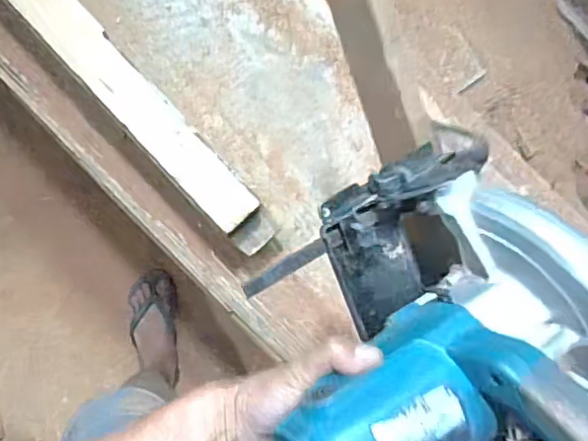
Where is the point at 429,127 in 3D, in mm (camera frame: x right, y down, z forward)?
(96, -66, 478)

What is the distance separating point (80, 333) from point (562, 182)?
3.489 feet

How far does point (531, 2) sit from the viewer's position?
3.437ft

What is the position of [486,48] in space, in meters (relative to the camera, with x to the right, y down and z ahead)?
(0.272, -0.245, 0.968)

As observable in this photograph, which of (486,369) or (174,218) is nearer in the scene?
(486,369)

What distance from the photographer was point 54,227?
1.39m

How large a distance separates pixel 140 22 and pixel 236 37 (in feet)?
0.43

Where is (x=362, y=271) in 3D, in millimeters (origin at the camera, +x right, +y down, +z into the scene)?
(47, 40, 448)

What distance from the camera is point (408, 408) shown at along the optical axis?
1.193 feet

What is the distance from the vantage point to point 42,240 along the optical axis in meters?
1.39

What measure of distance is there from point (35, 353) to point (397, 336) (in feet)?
4.04

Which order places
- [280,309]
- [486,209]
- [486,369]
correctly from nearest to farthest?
[486,369] → [486,209] → [280,309]

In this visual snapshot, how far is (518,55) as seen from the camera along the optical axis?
1.00 metres

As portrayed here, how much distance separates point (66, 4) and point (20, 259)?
0.91 meters

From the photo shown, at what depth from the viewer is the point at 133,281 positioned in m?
1.39

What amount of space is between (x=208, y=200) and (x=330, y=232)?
0.26m

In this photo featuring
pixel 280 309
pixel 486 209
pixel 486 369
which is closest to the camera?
pixel 486 369

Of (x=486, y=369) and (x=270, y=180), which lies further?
(x=270, y=180)

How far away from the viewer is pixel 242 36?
0.83 meters

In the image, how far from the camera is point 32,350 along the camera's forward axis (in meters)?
1.37

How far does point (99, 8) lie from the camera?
0.80 m

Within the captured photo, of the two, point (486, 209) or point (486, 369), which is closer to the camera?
point (486, 369)

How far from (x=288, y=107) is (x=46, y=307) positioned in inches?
35.46
